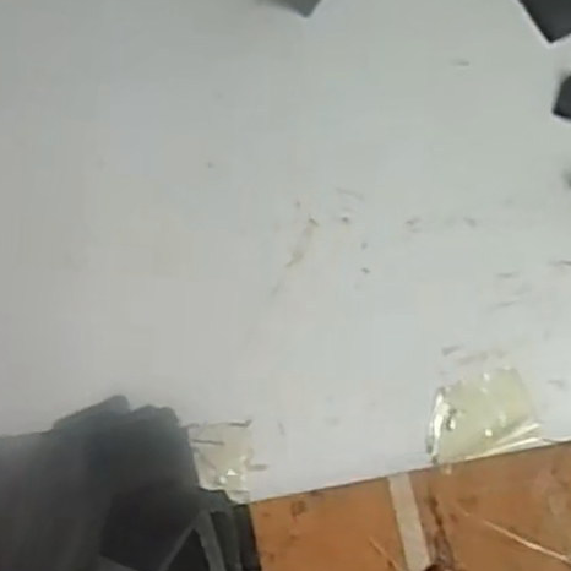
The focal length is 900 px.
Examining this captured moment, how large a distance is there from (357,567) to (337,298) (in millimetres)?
134

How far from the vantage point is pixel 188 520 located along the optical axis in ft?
1.168

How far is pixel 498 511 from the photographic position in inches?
14.94

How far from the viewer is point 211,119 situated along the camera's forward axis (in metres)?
0.507

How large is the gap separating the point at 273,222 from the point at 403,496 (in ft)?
0.525

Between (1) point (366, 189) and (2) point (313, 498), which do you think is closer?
(2) point (313, 498)

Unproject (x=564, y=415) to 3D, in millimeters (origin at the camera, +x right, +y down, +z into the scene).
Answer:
(128, 60, 410)

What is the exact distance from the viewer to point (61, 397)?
0.427 meters

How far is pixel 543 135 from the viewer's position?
48.9 centimetres

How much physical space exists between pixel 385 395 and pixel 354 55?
0.210 m

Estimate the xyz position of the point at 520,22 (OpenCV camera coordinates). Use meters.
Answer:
(0.138, -0.155, 0.528)

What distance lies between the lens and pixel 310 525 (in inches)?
15.08

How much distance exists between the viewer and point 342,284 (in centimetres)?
45.1

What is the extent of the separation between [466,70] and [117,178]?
20.7cm

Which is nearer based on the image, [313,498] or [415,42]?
[313,498]

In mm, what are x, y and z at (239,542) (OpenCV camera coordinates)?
(-19, 107, 374)

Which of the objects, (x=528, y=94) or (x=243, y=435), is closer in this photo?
(x=243, y=435)

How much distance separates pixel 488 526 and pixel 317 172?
20.5cm

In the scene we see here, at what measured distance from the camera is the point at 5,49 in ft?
1.768

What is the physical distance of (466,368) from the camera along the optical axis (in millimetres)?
424

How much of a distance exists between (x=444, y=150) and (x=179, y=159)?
145 mm

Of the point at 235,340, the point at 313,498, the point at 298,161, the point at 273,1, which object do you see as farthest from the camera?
the point at 273,1

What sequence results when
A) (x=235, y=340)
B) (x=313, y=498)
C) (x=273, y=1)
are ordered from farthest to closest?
1. (x=273, y=1)
2. (x=235, y=340)
3. (x=313, y=498)
